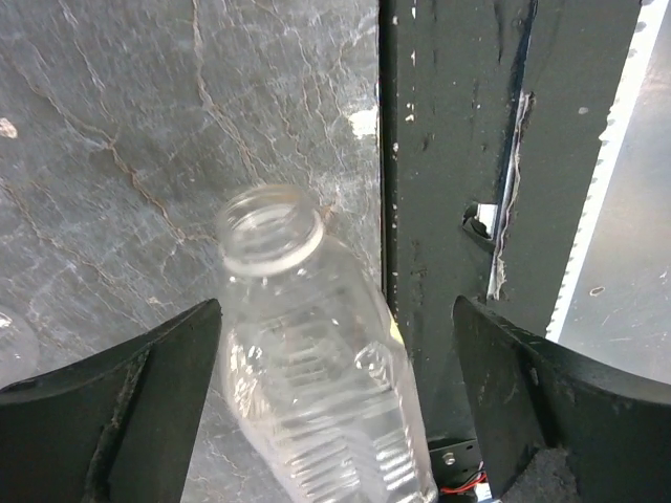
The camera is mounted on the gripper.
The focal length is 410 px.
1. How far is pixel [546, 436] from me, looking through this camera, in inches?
It's about 3.2 inches away.
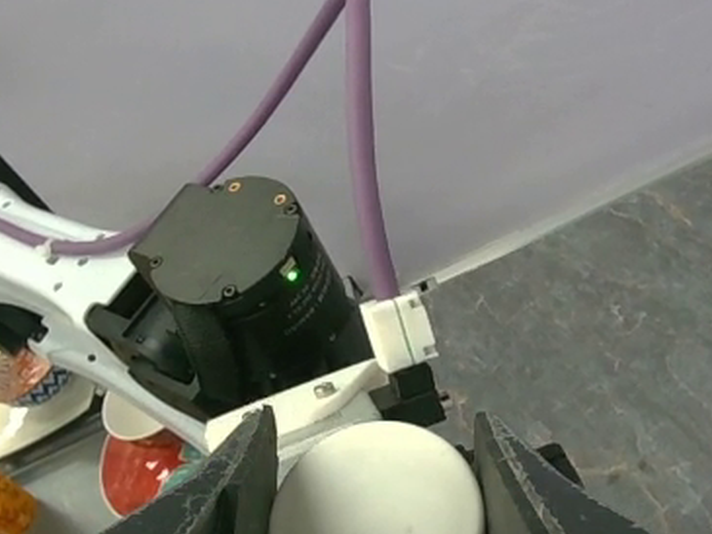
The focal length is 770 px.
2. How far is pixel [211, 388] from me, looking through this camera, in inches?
It's about 11.8 inches away.
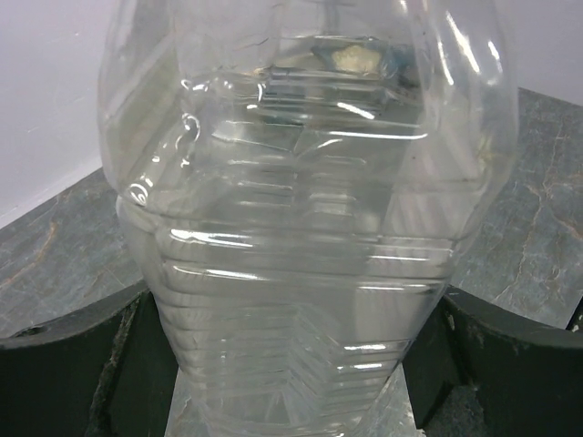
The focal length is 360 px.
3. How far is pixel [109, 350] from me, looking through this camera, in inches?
It's about 3.2 inches away.
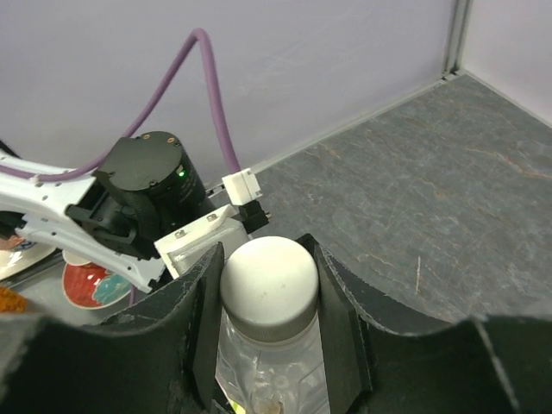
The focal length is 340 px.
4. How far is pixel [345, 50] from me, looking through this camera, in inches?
It's about 28.4 inches away.
